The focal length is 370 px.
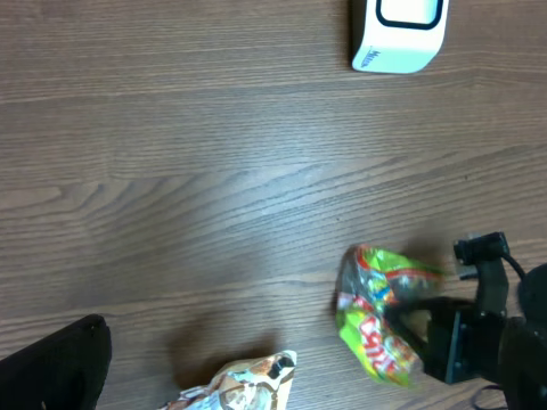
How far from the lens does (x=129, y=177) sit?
0.395 metres

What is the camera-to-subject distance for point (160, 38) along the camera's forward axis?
40.4 centimetres

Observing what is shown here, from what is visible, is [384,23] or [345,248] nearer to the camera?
[384,23]

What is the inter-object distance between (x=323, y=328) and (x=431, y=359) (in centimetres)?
12.7

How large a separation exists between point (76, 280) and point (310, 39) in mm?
362

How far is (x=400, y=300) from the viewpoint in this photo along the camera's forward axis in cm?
39.8

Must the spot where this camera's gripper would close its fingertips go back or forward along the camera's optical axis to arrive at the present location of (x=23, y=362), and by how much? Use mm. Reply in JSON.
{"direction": "back", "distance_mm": 23}

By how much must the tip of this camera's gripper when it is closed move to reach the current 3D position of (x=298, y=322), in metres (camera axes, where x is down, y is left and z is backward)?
(0.097, -0.022, -0.313)

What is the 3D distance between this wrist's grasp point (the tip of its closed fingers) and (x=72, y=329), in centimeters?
5.2

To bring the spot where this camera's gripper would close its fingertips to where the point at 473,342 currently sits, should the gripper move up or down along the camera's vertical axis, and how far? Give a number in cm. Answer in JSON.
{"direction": "down", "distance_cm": 8.4}

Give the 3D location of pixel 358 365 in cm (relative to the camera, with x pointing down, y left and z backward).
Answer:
(18.3, -9.7, -41.4)

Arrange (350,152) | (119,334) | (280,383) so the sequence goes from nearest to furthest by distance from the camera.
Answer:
(280,383) → (119,334) → (350,152)

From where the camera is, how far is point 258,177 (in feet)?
1.346

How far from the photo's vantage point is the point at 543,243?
17.75 inches

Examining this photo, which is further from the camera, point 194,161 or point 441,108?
point 441,108

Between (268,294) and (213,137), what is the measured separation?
0.181 m

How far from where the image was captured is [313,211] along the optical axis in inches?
16.39

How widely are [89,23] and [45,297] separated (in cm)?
28.3

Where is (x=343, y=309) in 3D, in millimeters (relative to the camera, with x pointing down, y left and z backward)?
(114, -77, -401)

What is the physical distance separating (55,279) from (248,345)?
0.206 m

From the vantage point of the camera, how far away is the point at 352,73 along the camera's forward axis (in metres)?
0.429

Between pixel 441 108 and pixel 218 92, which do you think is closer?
pixel 218 92

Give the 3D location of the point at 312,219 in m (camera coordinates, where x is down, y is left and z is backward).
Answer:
(0.016, -0.045, -0.416)

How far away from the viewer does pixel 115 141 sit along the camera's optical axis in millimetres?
395

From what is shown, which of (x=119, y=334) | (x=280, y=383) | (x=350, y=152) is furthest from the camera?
(x=350, y=152)

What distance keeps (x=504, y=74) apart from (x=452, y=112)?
0.094 meters

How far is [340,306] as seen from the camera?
40.6cm
